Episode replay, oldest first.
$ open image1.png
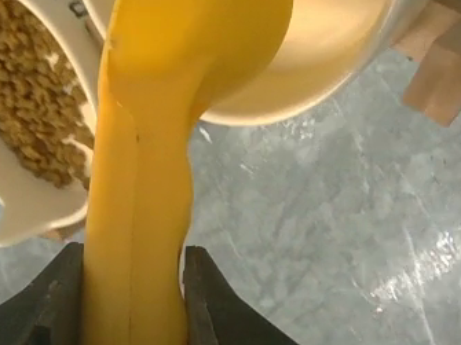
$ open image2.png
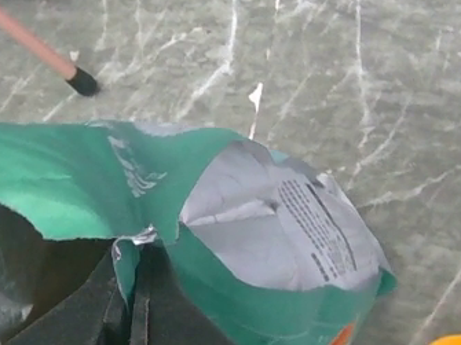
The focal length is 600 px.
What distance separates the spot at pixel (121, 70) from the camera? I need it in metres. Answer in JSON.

{"result_m": 0.548}

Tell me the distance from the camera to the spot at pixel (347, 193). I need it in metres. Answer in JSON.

{"result_m": 0.503}

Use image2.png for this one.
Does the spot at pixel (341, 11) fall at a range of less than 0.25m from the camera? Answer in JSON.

{"result": false}

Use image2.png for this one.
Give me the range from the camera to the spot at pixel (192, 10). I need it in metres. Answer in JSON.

{"result_m": 0.553}

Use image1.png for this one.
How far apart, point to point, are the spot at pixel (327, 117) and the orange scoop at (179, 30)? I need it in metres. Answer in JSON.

{"result_m": 0.122}

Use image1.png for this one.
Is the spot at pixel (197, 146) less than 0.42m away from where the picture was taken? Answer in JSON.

{"result": true}

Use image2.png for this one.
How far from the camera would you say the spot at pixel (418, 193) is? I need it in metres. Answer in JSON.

{"result_m": 0.498}

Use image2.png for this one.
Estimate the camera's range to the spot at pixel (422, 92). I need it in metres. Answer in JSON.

{"result_m": 0.515}

